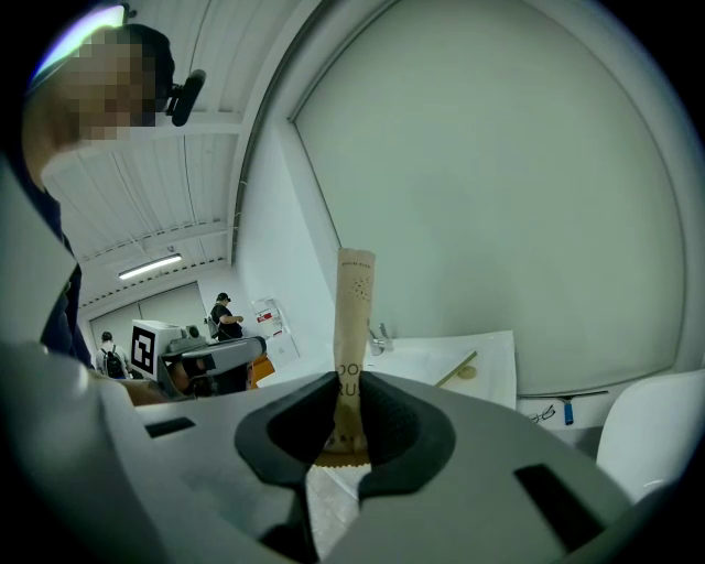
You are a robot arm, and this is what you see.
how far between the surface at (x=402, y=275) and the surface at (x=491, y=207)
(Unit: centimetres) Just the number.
45.2
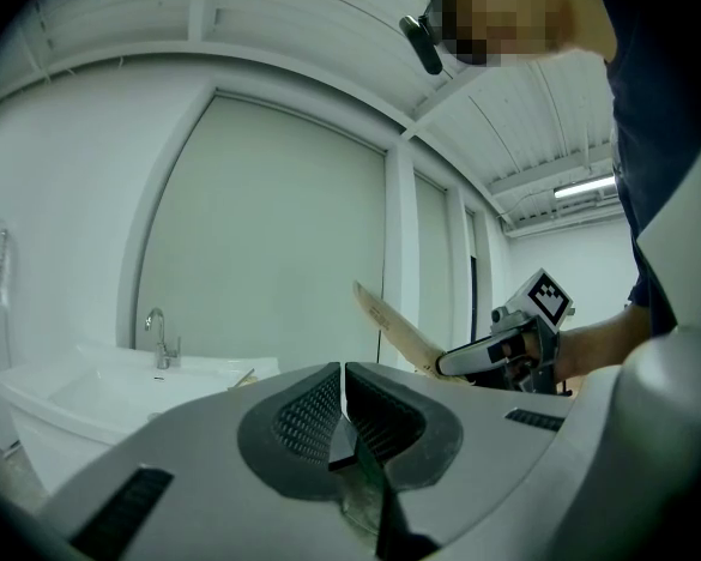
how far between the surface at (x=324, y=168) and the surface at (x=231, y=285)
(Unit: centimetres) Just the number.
102.2
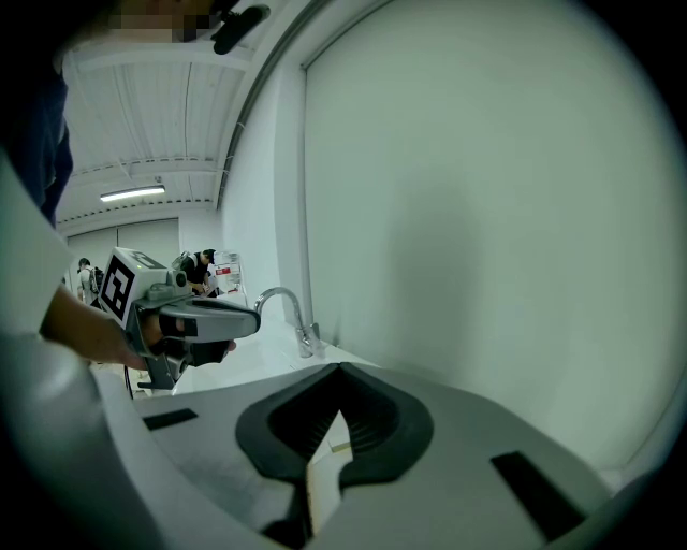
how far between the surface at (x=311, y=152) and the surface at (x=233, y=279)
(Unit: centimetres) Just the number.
137.1
